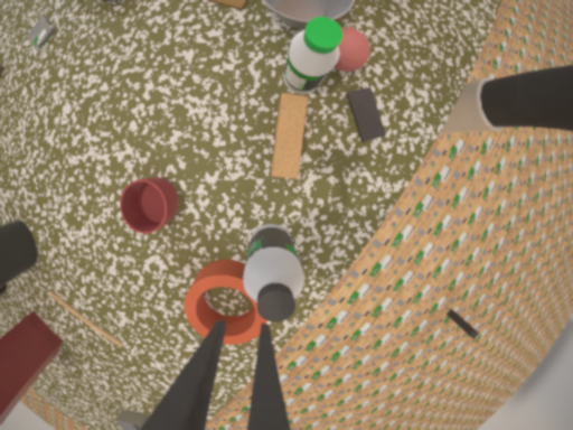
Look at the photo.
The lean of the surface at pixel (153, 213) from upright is 89 deg.
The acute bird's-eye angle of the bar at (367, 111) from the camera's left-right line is 71 deg.
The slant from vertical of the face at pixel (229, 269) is 0 deg.
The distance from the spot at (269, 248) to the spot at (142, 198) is 18.9 cm.
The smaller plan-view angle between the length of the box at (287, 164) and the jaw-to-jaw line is 85 deg.
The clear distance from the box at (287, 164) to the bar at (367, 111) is 5.8 cm.
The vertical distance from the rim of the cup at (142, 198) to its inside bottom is 4.2 cm.
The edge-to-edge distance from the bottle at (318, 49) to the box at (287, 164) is 1.3 cm.
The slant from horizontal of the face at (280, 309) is 0 deg.
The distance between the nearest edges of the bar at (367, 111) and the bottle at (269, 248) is 14.8 cm.
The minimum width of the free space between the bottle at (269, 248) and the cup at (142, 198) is 10.1 cm.
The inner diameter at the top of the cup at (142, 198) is 5.8 cm.
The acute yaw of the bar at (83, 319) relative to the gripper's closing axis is 31 deg.
